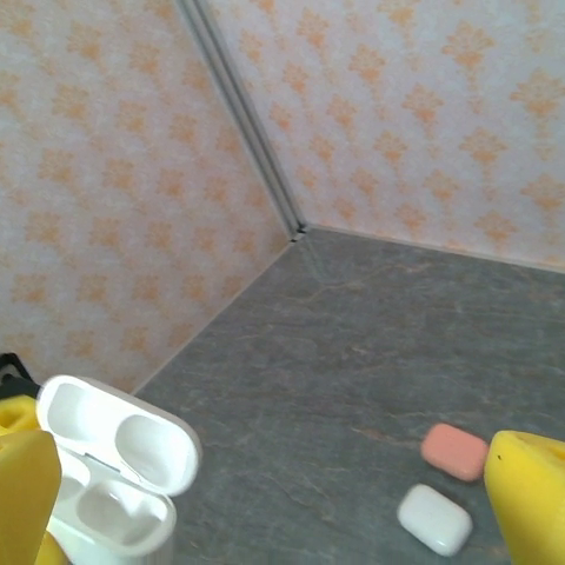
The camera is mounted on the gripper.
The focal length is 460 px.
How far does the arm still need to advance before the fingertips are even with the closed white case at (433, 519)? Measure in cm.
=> 20.3
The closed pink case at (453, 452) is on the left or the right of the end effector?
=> right
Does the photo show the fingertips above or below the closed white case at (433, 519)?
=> above
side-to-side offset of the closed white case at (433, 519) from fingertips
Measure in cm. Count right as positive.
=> 14.5
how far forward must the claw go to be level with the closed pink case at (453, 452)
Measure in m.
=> 0.256
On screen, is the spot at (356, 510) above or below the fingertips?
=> below
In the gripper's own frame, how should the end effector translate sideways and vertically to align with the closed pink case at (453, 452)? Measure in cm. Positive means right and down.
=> [17.7, 27.3]
